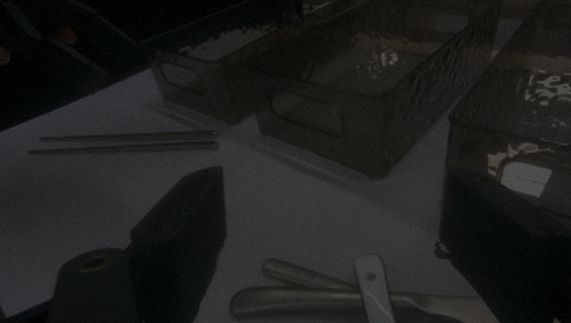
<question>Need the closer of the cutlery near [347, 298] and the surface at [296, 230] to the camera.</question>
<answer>The cutlery near [347, 298].</answer>
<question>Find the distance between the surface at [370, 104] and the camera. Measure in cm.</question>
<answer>Approximately 24.3 cm.</answer>
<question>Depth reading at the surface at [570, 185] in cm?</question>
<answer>Approximately 23.4 cm.</answer>
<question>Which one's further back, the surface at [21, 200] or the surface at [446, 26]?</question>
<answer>The surface at [446, 26].</answer>
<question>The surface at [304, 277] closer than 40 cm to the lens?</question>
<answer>Yes.</answer>
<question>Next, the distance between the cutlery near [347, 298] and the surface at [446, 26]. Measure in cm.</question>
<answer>Approximately 37.9 cm.</answer>
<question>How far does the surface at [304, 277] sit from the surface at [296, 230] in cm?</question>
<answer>Approximately 4.3 cm.</answer>
